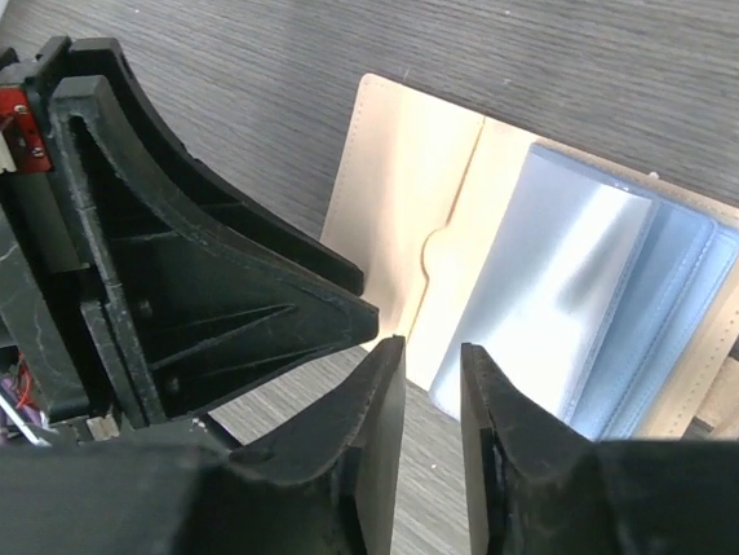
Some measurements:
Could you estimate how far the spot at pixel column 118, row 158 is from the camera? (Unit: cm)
approximately 13.7 centimetres

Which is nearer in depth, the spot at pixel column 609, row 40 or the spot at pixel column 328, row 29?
the spot at pixel column 609, row 40

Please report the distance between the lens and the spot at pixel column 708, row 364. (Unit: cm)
approximately 15.7 centimetres

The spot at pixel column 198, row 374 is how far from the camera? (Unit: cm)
approximately 19.0 centimetres

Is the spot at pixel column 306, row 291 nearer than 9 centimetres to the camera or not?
no

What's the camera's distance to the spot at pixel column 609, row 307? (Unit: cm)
approximately 16.9 centimetres

